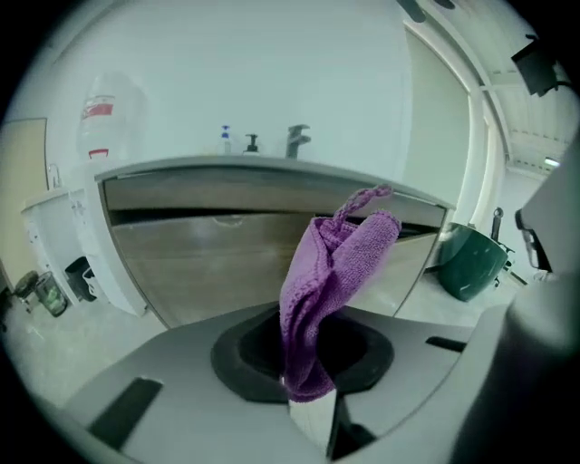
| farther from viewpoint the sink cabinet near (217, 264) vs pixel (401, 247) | pixel (401, 247) |
